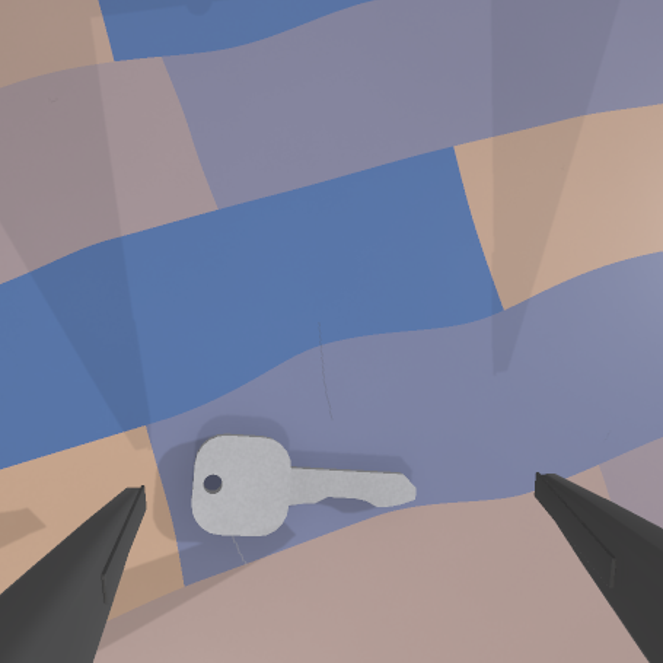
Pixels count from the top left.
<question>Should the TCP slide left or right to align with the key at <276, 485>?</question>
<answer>Left!</answer>
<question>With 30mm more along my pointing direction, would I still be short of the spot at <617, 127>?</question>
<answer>yes</answer>
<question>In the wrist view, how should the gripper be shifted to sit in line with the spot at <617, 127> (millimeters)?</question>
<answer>Jog 73mm right and 72mm up.</answer>
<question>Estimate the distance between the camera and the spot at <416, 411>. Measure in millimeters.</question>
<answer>The depth is 135mm.</answer>
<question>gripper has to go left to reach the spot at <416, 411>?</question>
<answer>no</answer>
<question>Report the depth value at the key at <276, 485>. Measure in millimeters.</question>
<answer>Looks like 126mm.</answer>
